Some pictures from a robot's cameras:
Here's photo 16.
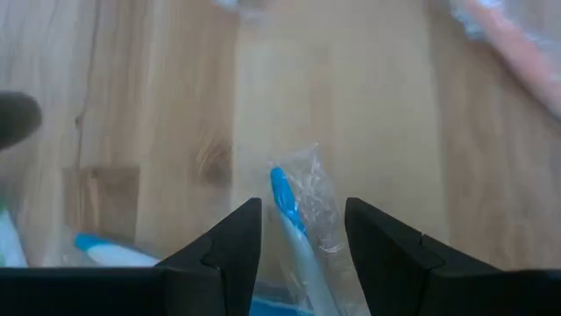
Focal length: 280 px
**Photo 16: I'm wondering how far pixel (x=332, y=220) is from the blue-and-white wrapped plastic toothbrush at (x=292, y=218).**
~0.6 inches.

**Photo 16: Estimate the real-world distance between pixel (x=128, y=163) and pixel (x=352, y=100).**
~4.1 inches.

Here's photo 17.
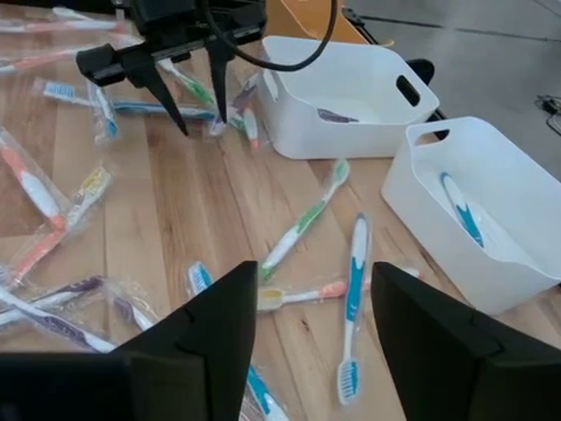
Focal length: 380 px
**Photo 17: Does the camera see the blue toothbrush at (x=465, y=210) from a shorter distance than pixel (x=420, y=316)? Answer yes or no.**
No.

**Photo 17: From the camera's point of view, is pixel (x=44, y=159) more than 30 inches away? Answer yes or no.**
No.

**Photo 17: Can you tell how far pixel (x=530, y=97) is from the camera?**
~117.2 inches.

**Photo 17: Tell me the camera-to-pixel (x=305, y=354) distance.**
~11.4 inches.

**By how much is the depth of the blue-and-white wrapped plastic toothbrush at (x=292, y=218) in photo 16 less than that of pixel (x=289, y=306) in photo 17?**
7.7 inches.

